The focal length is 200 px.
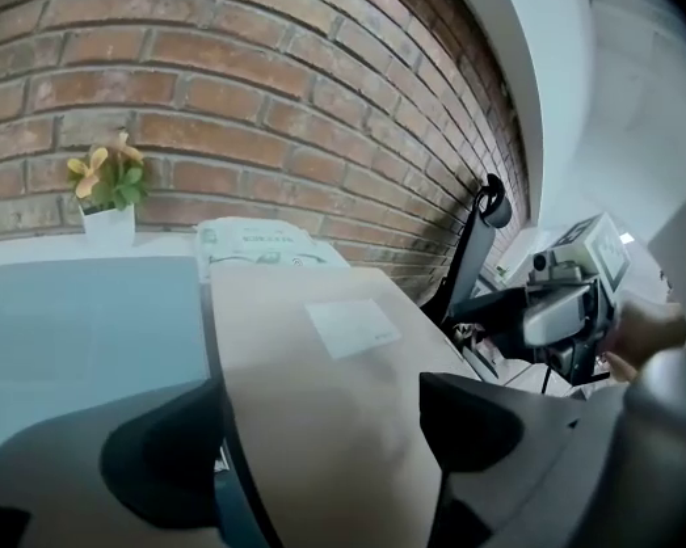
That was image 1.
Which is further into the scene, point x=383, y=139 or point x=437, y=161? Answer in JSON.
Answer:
{"estimate": "point x=437, y=161"}
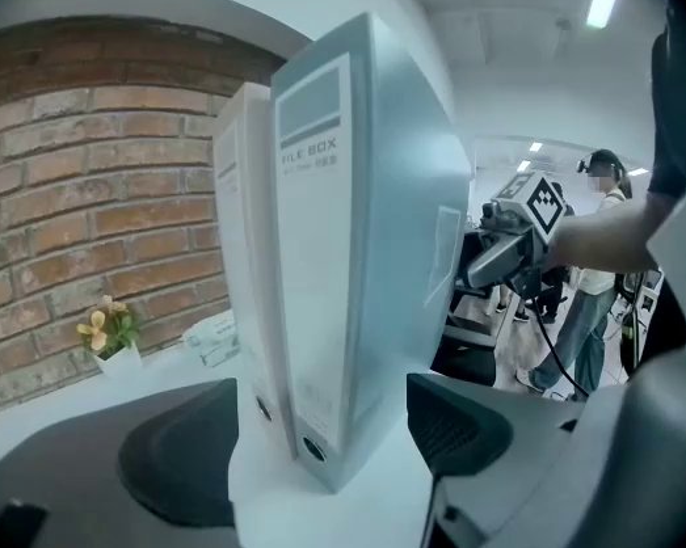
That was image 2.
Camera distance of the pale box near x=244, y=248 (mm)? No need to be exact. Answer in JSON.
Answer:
{"estimate_mm": 94}
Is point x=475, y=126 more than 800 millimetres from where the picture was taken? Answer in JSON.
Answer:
{"estimate": true}
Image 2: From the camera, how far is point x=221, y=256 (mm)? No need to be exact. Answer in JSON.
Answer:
{"estimate_mm": 396}
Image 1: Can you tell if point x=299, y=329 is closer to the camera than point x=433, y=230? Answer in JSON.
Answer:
{"estimate": true}
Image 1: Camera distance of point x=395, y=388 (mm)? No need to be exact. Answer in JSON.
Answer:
{"estimate_mm": 139}
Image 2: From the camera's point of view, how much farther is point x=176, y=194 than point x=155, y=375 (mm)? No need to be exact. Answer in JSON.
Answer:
{"estimate_mm": 54}
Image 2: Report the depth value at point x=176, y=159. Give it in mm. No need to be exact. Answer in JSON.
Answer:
{"estimate_mm": 275}
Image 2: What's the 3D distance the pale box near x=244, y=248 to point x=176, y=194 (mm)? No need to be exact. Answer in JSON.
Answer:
{"estimate_mm": 363}
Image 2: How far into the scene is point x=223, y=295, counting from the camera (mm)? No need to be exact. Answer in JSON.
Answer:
{"estimate_mm": 415}
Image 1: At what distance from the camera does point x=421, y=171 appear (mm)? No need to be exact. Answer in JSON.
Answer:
{"estimate_mm": 494}
